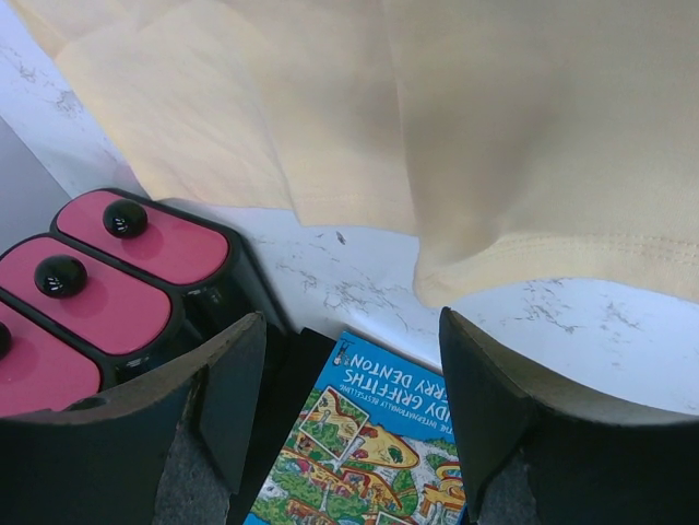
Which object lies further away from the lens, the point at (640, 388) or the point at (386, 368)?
point at (386, 368)

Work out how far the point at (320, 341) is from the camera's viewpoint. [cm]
38.0

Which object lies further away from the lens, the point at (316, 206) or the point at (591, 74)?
point at (316, 206)

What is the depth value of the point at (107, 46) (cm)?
23.0

